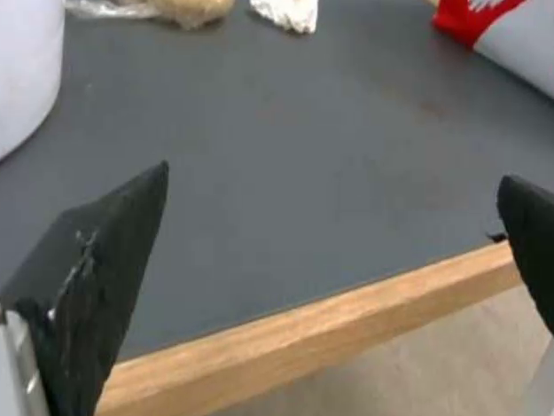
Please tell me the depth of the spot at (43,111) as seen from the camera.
about 9.3 in

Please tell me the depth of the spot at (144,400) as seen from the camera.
about 6.3 in

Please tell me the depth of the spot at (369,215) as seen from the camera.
about 9.6 in

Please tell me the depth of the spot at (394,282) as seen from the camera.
about 8.4 in

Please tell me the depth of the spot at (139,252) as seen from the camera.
about 4.3 in

